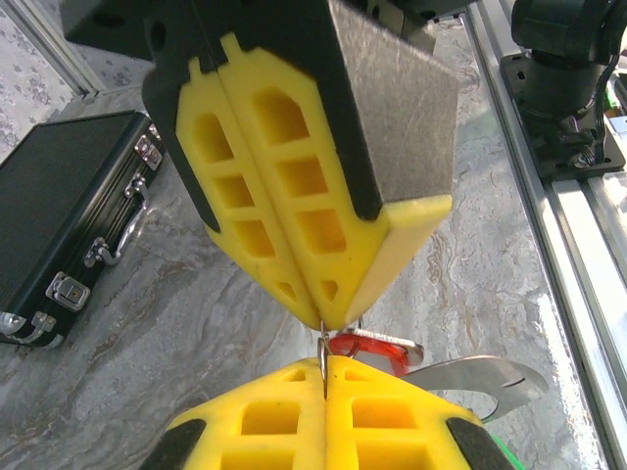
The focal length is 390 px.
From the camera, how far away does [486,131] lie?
41.2cm

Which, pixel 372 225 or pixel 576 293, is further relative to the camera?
pixel 576 293

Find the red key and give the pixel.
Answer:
[377,348]

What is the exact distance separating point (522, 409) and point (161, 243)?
380 millimetres

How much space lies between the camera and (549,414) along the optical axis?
25.3cm

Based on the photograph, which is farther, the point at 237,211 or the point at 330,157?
the point at 237,211

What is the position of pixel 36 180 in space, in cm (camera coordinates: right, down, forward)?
(-33.4, -6.5, 45.1)

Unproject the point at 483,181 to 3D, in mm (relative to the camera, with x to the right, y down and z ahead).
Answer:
(162, -53, 375)

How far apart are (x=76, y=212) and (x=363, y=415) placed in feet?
1.381

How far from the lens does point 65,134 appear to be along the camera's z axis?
19.66 inches

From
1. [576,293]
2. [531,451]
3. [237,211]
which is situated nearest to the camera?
[237,211]

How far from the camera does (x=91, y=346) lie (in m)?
0.378

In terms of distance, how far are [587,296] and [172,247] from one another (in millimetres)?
394

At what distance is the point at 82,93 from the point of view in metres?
0.767

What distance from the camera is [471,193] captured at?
370mm

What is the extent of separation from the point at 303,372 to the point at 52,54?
87.9 cm

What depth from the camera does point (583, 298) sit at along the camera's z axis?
0.952 ft

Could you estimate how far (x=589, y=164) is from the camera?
1.129 ft
